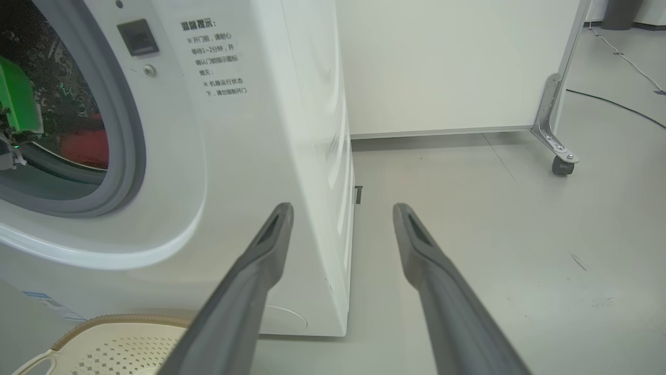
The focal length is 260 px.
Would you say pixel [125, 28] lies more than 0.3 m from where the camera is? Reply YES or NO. NO
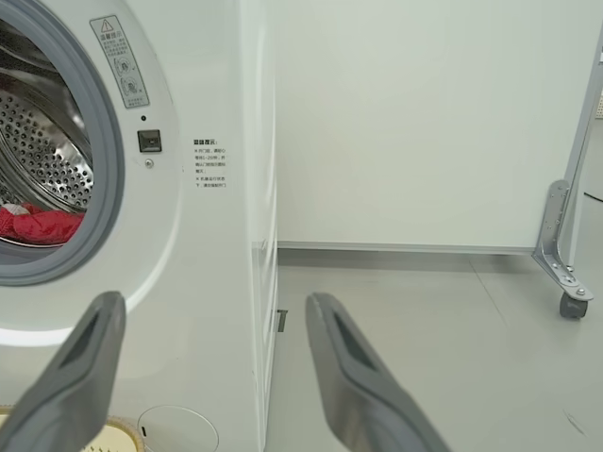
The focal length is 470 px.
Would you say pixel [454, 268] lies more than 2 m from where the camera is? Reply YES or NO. NO
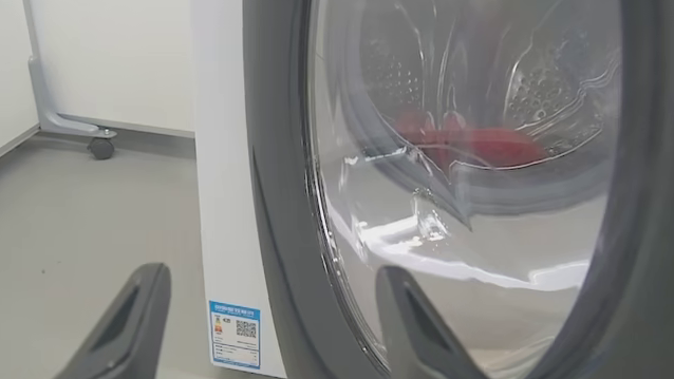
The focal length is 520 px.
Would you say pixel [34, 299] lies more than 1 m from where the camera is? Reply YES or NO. NO
